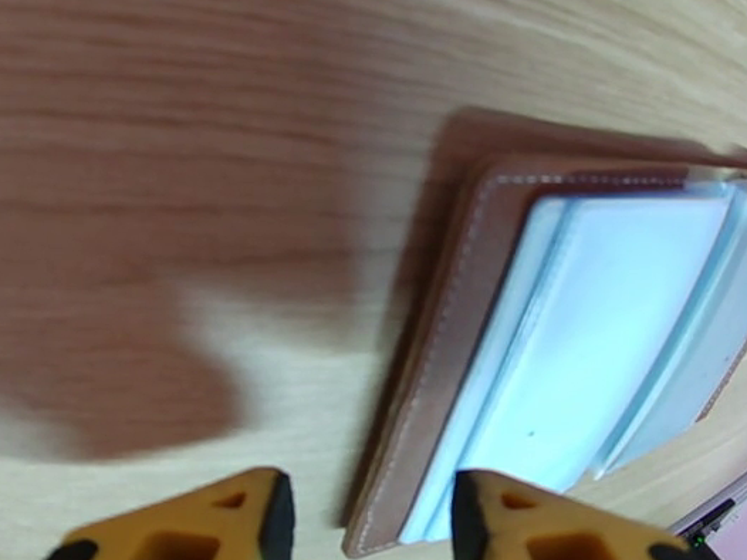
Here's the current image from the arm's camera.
Q1. Distance and direction, both horizontal and vertical, from the gripper's aim to the wallet? In centimetres, please.
A1. 3.2cm right, 2.0cm up

Q2. Tell me the along-axis distance from the gripper's tips to the wallet. In centimetres, please.
A2. Roughly 2.2cm

